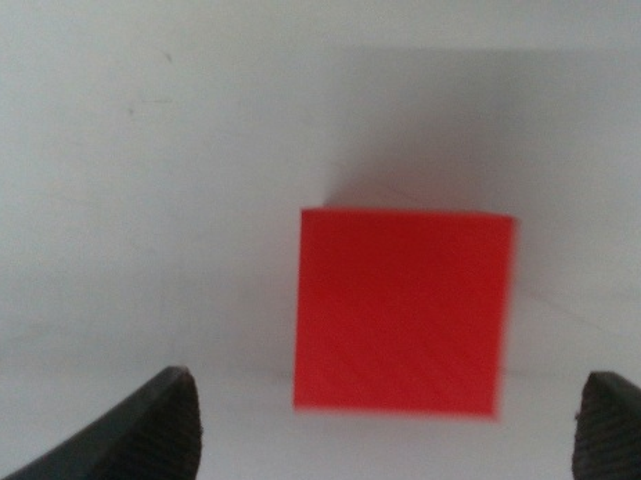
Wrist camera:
> Shift needed to aim at the red cube, excluding any forward motion? In cm, please.
right: 0.6 cm, up: 1.5 cm
> tcp to the red cube along the approach axis, how far
In cm, please.
approx. 3.1 cm
